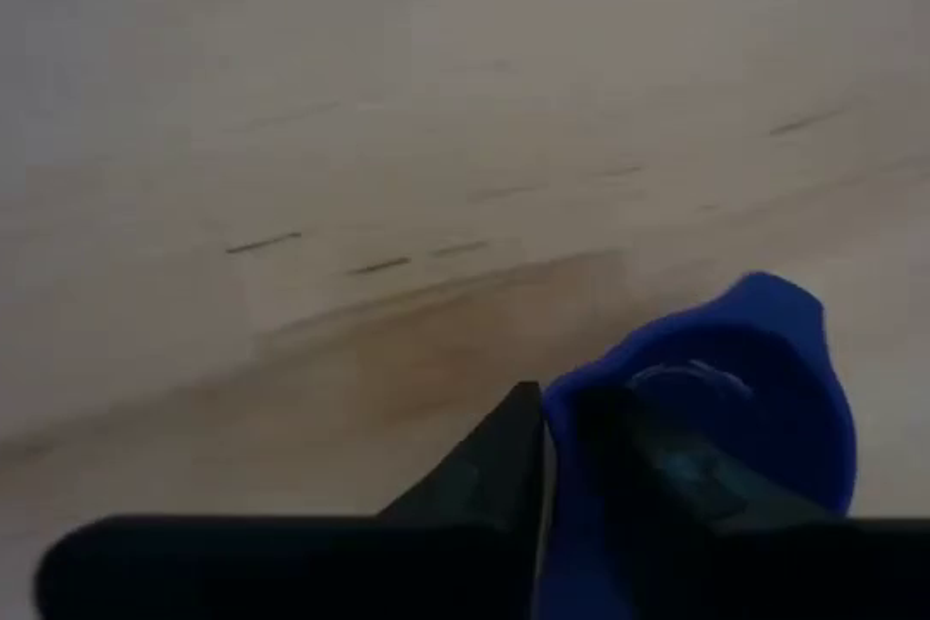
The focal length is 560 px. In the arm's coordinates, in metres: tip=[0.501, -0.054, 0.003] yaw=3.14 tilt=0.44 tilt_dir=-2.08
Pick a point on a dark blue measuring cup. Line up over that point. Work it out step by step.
Dark blue measuring cup: pixel (725, 367)
Spot straight below the gripper: (577, 413)
Offset right in the picture: about 0.027 m
Offset up in the picture: about 0.009 m
Picture right, in the arm's axes = (cos(yaw), sin(yaw)) = (cos(3.14), sin(3.14)) = (-1.000, 0.002)
Picture up, in the arm's axes = (-sin(yaw), cos(yaw)) = (-0.002, -1.000)
Move = offset right * picture right + offset up * picture up = 0.027 * (-1.000, 0.002) + 0.009 * (-0.002, -1.000) = (-0.027, -0.009) m
Target = tip + move = (0.501, -0.054) + (-0.027, -0.009) = (0.474, -0.063) m
Length of the move = sqrt((-0.027)^2 + (-0.009)^2) = 0.028 m
Lined up before the move (within 0.02 m)? 0.028 >= 0.02, so no
